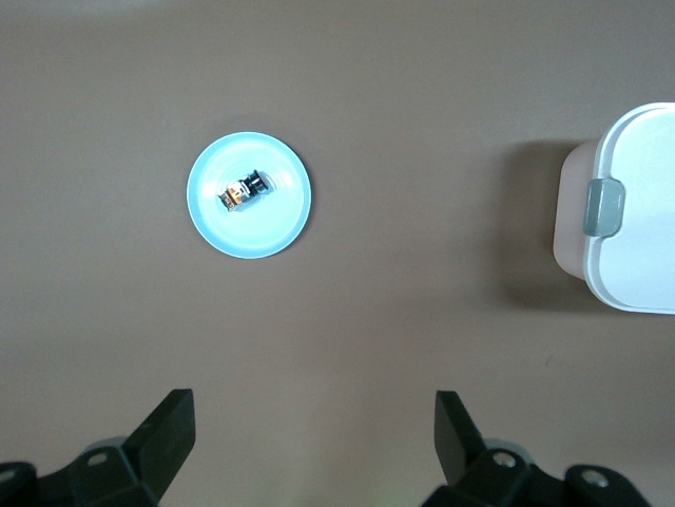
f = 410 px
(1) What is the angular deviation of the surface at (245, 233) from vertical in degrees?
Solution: roughly 88 deg
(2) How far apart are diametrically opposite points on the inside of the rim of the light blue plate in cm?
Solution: roughly 16.6 cm
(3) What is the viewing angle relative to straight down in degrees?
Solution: roughly 7 deg
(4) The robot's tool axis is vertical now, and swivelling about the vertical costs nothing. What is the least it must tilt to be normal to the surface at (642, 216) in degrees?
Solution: roughly 1 deg
